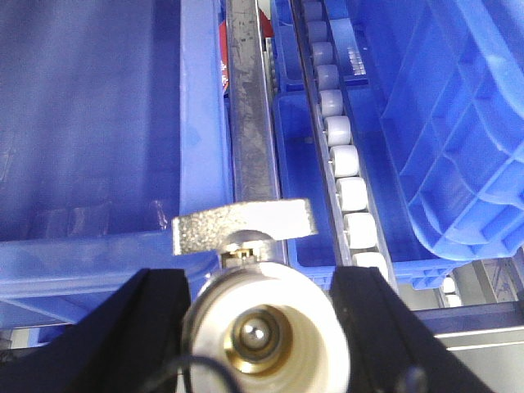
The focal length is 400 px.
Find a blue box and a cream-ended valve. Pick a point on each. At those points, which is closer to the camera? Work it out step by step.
Blue box: pixel (444, 60), depth ≈ 25.9 cm
Cream-ended valve: pixel (259, 318), depth ≈ 9.6 cm
Comparison: 9.6 < 25.9
Answer: cream-ended valve
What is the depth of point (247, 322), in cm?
9.5
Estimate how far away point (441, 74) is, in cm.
26.7
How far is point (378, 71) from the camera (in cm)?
39.8
